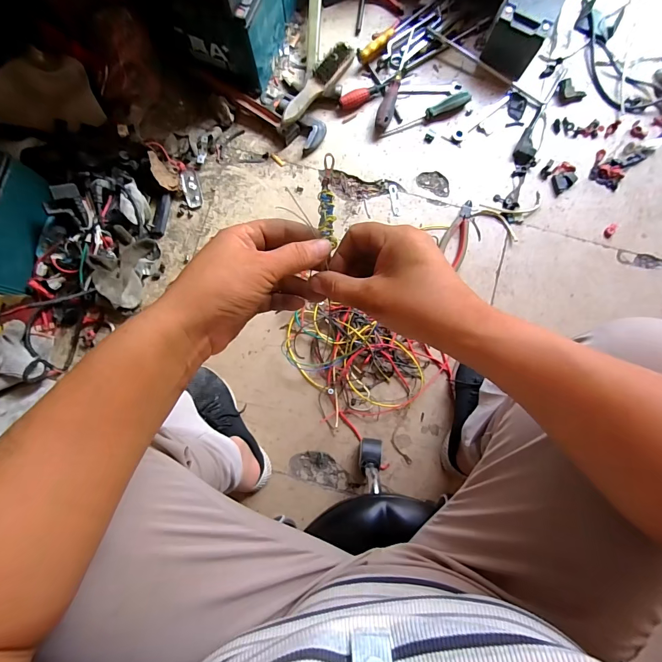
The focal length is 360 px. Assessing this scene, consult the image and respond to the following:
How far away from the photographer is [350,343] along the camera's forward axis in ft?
2.222

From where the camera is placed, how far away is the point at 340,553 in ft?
1.376

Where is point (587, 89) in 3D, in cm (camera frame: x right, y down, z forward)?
(53.4, -50.4, 75.5)

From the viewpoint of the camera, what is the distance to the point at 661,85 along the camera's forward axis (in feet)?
2.442

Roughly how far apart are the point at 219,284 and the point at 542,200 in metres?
0.744

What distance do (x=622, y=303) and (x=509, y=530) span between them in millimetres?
608

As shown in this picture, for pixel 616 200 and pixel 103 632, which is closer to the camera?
pixel 103 632

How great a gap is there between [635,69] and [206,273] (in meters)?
1.020

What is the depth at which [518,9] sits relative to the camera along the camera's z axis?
67.3 cm

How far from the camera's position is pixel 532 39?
2.266ft

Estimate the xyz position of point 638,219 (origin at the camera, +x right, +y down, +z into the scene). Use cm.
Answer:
(61.4, -22.2, 72.4)

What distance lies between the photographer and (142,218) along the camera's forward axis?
708mm

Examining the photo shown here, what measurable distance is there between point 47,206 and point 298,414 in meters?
0.573

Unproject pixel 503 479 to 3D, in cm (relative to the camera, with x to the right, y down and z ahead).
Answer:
(16.2, 13.9, 34.0)

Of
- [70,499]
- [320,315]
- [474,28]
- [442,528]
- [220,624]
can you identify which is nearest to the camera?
[70,499]

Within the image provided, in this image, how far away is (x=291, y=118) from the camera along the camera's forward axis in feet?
2.257

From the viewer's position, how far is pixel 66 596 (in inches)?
8.38

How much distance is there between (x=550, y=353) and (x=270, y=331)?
0.546m

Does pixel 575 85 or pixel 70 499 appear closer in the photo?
pixel 70 499

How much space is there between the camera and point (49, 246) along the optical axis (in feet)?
2.179

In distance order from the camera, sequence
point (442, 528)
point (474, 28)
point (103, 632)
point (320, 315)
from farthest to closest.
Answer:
1. point (474, 28)
2. point (320, 315)
3. point (442, 528)
4. point (103, 632)

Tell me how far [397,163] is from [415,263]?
59.2cm
